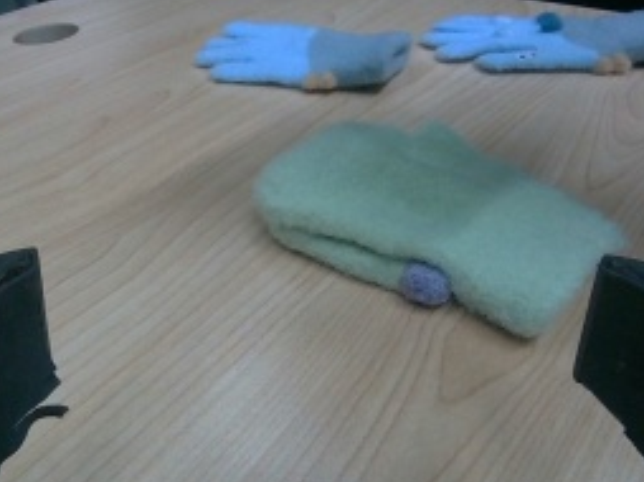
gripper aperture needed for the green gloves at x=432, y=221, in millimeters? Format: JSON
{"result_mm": 107}

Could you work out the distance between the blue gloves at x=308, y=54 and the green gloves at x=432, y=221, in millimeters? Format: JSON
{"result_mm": 183}

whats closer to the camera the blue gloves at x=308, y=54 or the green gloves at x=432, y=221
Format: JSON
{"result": "green gloves"}

